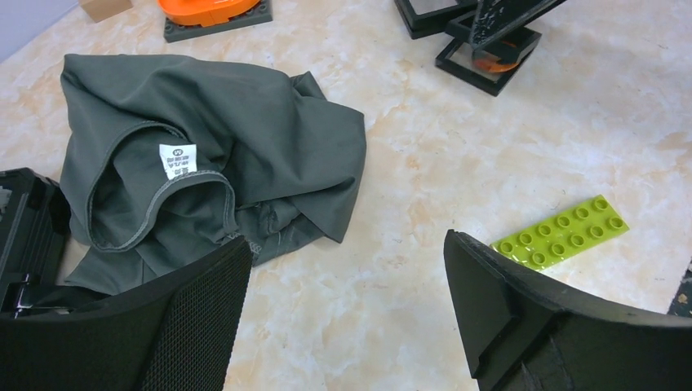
Input: Which way, and how far, should the hand shift sideways to be centered on the garment at x=270, y=189?
A: 6.1cm right
B: 6.1cm left
Output: B
Input: If we only count the gripper's forward direction, how far is the garment at x=270, y=189 from the fingertips?
A: 16.7cm
B: 9.2cm
Output: B
